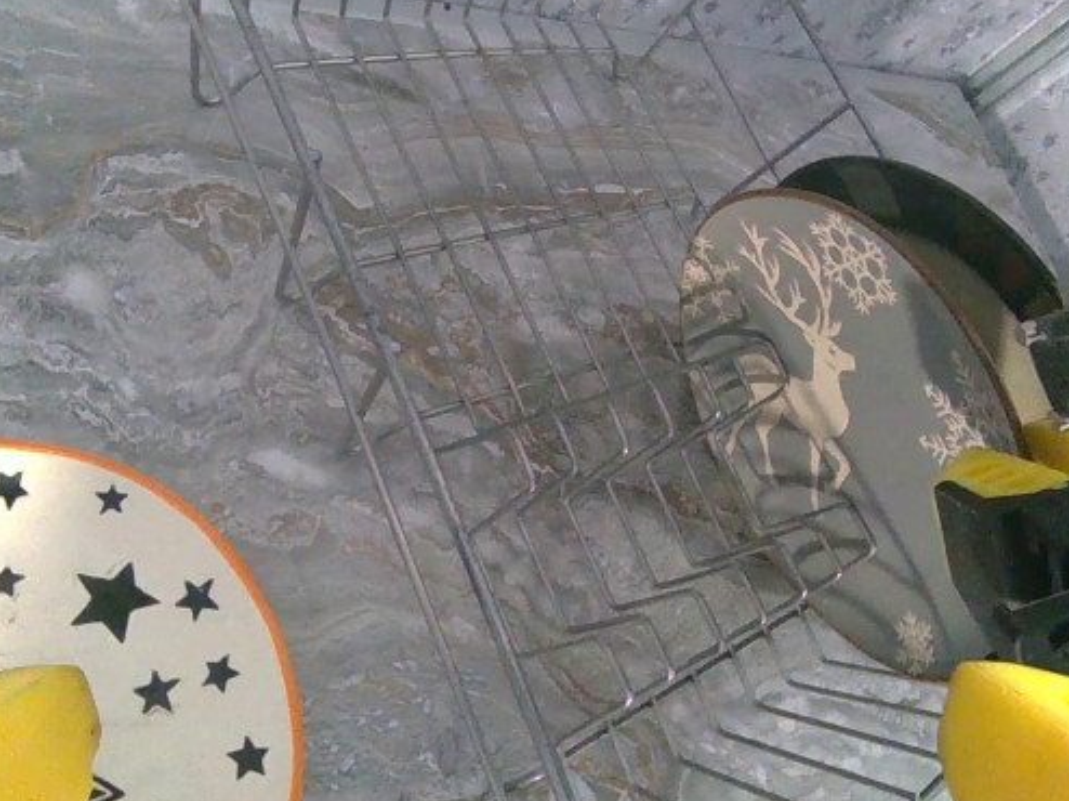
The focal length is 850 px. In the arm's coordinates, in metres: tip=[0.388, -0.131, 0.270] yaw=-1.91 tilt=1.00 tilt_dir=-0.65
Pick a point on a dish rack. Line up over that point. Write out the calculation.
Dish rack: pixel (468, 100)
Where the gripper would land: (214, 791)
Offset right in the picture ~ 0.085 m
Offset up in the picture ~ 0.361 m
Picture right, in the arm's axes = (cos(yaw), sin(yaw)) = (cos(-1.91), sin(-1.91)) = (-0.333, -0.943)
Picture up, in the arm's axes = (-sin(yaw), cos(yaw)) = (0.943, -0.333)
Move = offset right * picture right + offset up * picture up = 0.085 * (-0.333, -0.943) + 0.361 * (0.943, -0.333) = (0.312, -0.200) m
Target = tip + move = (0.388, -0.131) + (0.312, -0.200) = (0.700, -0.331) m
Distance to move = sqrt(0.312**2 + (-0.200)**2) = 0.371 m
Already lined up (within 0.02 m)? 0.371 >= 0.02, so no
